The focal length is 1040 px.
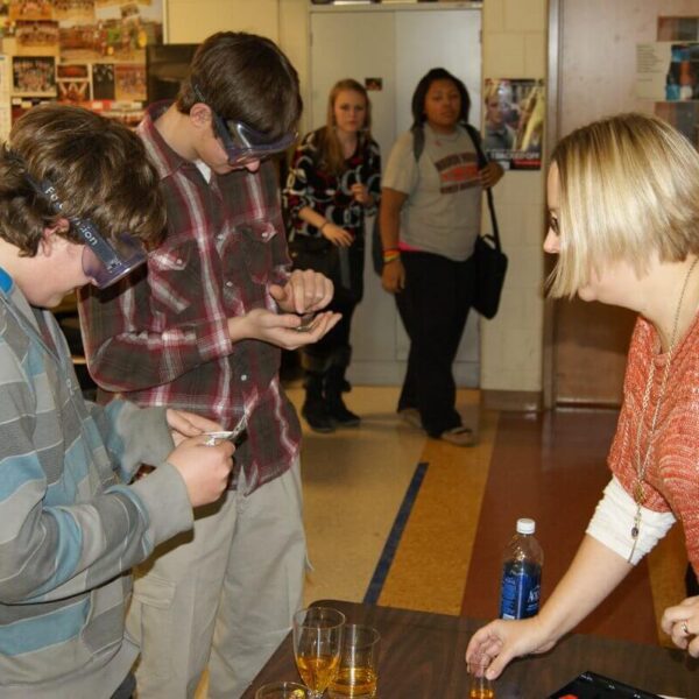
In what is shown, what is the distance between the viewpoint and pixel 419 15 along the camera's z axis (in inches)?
236

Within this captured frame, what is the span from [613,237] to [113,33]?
553 cm

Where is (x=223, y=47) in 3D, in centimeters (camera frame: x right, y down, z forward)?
(-25, -59, 202)

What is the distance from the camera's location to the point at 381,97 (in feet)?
20.1

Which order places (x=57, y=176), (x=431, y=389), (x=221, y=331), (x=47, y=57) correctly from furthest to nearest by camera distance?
1. (x=47, y=57)
2. (x=431, y=389)
3. (x=221, y=331)
4. (x=57, y=176)

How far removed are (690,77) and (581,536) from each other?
277 centimetres

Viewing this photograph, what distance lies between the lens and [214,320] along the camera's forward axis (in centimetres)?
214

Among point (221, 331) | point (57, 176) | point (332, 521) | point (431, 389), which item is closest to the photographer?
point (57, 176)

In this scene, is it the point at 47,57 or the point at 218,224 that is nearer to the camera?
the point at 218,224

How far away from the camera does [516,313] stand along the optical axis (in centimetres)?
582

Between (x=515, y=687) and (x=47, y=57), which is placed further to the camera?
(x=47, y=57)

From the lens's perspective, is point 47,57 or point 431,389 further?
point 47,57

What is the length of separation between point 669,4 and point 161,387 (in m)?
4.34

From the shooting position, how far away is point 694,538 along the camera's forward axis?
158 cm

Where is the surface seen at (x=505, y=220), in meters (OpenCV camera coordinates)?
(0.85, -0.71, 5.72)

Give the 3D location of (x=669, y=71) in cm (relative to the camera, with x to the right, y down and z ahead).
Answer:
(170, -147, 553)

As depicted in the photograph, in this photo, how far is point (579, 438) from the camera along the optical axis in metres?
5.36

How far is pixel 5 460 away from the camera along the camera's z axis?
137cm

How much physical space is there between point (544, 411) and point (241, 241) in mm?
3912

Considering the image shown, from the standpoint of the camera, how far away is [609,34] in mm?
5551

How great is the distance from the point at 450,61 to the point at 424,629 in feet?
15.9

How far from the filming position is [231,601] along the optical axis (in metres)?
2.36

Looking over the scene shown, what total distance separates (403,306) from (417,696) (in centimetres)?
391
